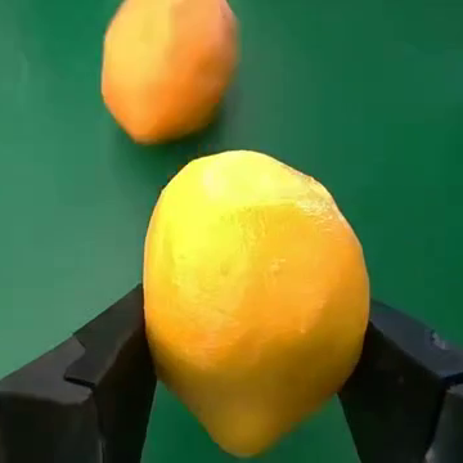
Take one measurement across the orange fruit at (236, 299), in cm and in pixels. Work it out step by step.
Actual span ≈ 4.8 cm
Endpoints: (157, 370), (339, 210)
Span in the image = √((339 − 157)² + (370 − 210)²) = 242 px
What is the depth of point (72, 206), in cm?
17.8
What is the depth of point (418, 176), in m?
0.197
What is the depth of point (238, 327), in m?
0.071
